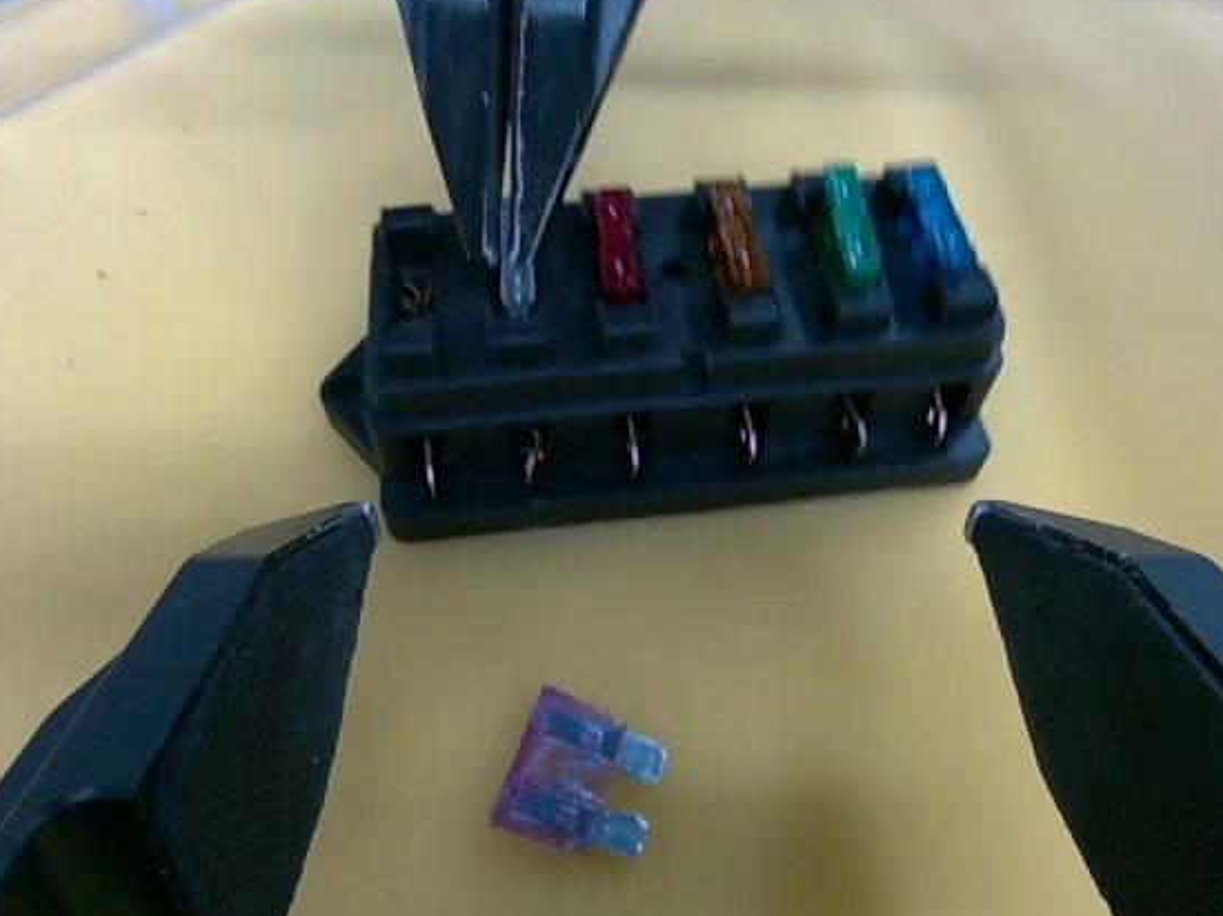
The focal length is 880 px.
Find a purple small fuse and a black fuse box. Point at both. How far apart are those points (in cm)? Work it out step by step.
Purple small fuse: pixel (574, 748), depth ≈ 11.2 cm
Black fuse box: pixel (692, 396), depth ≈ 12.8 cm
Difference in the image plane ≈ 4.9 cm
Depth difference = 12.8 - 11.2 = 1.6 cm
Distance = √(difference in the image plane² + depth difference²) = √(4.9² + 1.6²) = 5.2 cm
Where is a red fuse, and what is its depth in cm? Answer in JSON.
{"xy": [614, 207], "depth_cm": 13.6}
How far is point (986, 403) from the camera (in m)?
0.15
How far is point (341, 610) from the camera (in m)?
0.09
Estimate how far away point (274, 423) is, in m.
0.14
